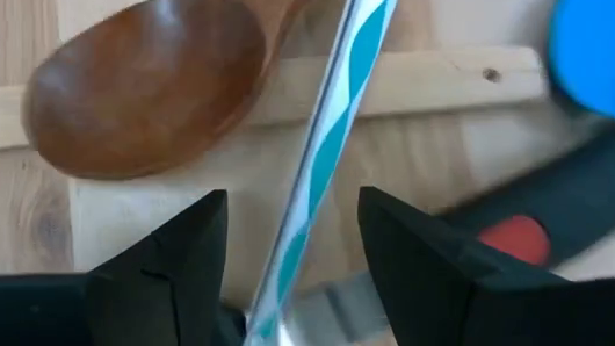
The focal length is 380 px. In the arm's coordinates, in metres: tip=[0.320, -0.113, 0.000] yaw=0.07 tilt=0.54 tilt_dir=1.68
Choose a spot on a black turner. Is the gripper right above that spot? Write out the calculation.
Black turner: at (540, 207)
Spot straight below the gripper: (298, 206)
Gap right in the image ~ 0.063 m
Gap up in the image ~ -0.001 m
Image right, in the arm's axes = (cos(yaw), sin(yaw)) = (cos(0.07), sin(0.07)) = (0.998, 0.070)
Image up, in the arm's axes = (-sin(yaw), cos(yaw)) = (-0.070, 0.998)
Move = gap right * image right + gap up * image up = 0.063 * (0.998, 0.070) + (-0.001) * (-0.070, 0.998) = (0.063, 0.003) m
New position = tip + move = (0.320, -0.113) + (0.063, 0.003) = (0.383, -0.110) m
Length of the move = sqrt(0.063**2 + 0.003**2) = 0.063 m
Lined up (within 0.02 m)? 0.063 >= 0.02, so no
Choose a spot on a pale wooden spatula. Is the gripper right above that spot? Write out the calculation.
Pale wooden spatula: at (447, 79)
Spot straight below the gripper: (298, 206)
Gap right in the image ~ 0.050 m
Gap up in the image ~ 0.041 m
Image right, in the arm's axes = (cos(yaw), sin(yaw)) = (cos(0.07), sin(0.07)) = (0.998, 0.070)
Image up, in the arm's axes = (-sin(yaw), cos(yaw)) = (-0.070, 0.998)
Move = gap right * image right + gap up * image up = 0.050 * (0.998, 0.070) + 0.041 * (-0.070, 0.998) = (0.047, 0.044) m
New position = tip + move = (0.320, -0.113) + (0.047, 0.044) = (0.367, -0.069) m
Length of the move = sqrt(0.047**2 + 0.044**2) = 0.064 m
Lined up (within 0.02 m)? 0.064 >= 0.02, so no
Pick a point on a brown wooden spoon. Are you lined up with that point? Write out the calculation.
Brown wooden spoon: at (146, 79)
Spot straight below the gripper: (298, 206)
Gap right in the image ~ -0.042 m
Gap up in the image ~ 0.034 m
Image right, in the arm's axes = (cos(yaw), sin(yaw)) = (cos(0.07), sin(0.07)) = (0.998, 0.070)
Image up, in the arm's axes = (-sin(yaw), cos(yaw)) = (-0.070, 0.998)
Move = gap right * image right + gap up * image up = -0.042 * (0.998, 0.070) + 0.034 * (-0.070, 0.998) = (-0.044, 0.031) m
New position = tip + move = (0.320, -0.113) + (-0.044, 0.031) = (0.276, -0.082) m
Length of the move = sqrt((-0.044)**2 + 0.031**2) = 0.054 m
Lined up (within 0.02 m)? 0.054 >= 0.02, so no
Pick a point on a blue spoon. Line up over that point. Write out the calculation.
Blue spoon: at (598, 33)
Spot straight below the gripper: (298, 206)
Gap right in the image ~ 0.098 m
Gap up in the image ~ 0.054 m
Image right, in the arm's axes = (cos(yaw), sin(yaw)) = (cos(0.07), sin(0.07)) = (0.998, 0.070)
Image up, in the arm's axes = (-sin(yaw), cos(yaw)) = (-0.070, 0.998)
Move = gap right * image right + gap up * image up = 0.098 * (0.998, 0.070) + 0.054 * (-0.070, 0.998) = (0.094, 0.061) m
New position = tip + move = (0.320, -0.113) + (0.094, 0.061) = (0.414, -0.052) m
Length of the move = sqrt(0.094**2 + 0.061**2) = 0.112 m
Lined up before moving (within 0.02 m)? 0.112 >= 0.02, so no
